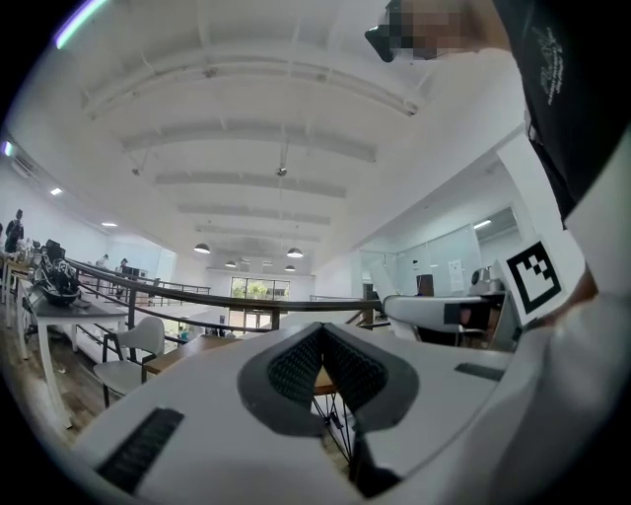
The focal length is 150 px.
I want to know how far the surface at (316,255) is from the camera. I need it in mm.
7203 mm
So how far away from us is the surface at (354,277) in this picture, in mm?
4110 mm
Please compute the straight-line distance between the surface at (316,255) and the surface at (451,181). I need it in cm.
620.7 cm
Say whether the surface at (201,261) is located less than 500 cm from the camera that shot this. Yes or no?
no
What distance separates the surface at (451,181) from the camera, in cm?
128.9 cm
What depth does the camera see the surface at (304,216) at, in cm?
518.8 cm
